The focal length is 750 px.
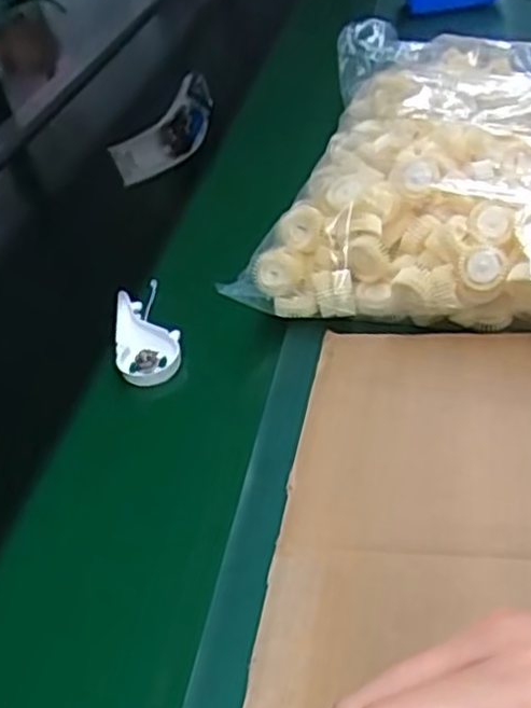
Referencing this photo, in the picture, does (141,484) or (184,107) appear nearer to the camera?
(141,484)

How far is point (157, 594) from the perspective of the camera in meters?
0.614

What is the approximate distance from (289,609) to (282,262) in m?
0.268

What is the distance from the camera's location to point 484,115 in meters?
0.548

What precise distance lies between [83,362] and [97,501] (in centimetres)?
73.4

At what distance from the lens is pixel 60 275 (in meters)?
1.268

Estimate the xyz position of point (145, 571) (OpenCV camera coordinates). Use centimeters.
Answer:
(-9.9, 18.0, 61.6)

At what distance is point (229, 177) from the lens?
0.835 meters

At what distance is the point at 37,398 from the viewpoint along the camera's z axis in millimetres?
1324

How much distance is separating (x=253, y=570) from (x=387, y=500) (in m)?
0.080

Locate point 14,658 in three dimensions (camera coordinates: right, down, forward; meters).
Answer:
(-0.206, 0.252, 0.618)

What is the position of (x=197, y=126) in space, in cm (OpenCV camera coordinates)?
(-7.3, -25.0, 86.0)

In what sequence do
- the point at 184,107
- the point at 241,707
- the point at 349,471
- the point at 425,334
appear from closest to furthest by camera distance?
the point at 241,707 < the point at 349,471 < the point at 425,334 < the point at 184,107

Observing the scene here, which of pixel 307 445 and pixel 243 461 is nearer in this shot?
pixel 307 445

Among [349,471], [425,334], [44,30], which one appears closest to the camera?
[349,471]

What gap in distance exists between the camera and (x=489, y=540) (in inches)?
14.38

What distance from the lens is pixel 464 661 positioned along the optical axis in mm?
186

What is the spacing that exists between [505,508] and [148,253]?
3.029 ft

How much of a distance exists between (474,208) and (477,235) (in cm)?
2.4

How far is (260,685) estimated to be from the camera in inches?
12.71

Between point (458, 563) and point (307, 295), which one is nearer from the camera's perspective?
point (458, 563)

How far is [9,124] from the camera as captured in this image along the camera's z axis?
5.520ft

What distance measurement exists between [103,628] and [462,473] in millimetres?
363
